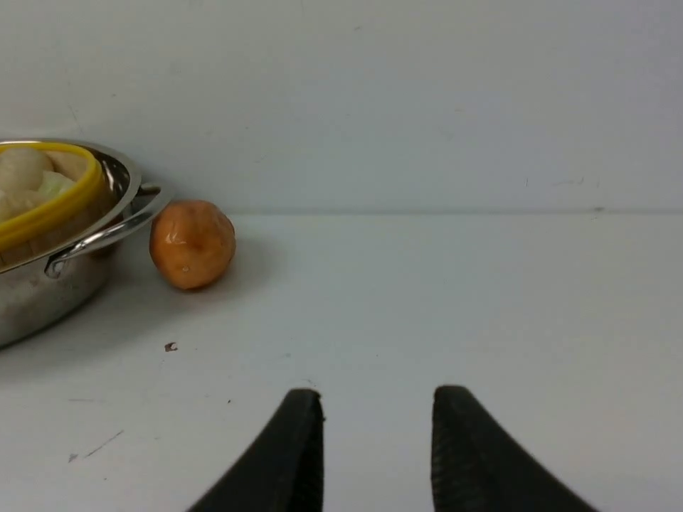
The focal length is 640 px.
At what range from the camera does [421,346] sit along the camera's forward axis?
1.307ft

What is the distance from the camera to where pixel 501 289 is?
1.487ft

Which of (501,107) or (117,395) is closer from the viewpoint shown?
(117,395)

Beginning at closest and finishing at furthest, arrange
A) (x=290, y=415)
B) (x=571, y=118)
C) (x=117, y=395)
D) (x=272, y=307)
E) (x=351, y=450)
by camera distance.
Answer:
(x=290, y=415), (x=351, y=450), (x=117, y=395), (x=272, y=307), (x=571, y=118)

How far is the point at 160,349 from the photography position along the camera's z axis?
0.409 metres

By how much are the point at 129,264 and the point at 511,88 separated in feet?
1.080

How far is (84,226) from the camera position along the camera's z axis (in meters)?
0.426

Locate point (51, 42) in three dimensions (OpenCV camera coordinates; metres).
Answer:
(-0.232, -0.171, 0.528)

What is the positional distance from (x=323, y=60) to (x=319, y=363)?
253 mm

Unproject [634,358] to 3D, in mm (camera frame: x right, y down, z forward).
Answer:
(174, 61, 380)

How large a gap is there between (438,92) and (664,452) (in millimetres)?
318

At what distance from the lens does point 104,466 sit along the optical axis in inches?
12.84

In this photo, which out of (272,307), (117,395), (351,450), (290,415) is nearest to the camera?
(290,415)

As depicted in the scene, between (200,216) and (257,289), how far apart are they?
0.066m

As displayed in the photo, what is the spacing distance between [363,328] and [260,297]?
0.084m

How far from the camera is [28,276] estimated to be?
0.383 m

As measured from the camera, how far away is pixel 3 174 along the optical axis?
0.512 metres

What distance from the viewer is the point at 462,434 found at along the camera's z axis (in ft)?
0.309

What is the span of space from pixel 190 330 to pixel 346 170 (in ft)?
0.702

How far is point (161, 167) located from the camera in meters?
0.583

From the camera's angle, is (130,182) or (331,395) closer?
(331,395)

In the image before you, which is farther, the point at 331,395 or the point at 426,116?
the point at 426,116

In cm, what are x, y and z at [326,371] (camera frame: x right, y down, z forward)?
(-0.9, 6.9, 38.2)
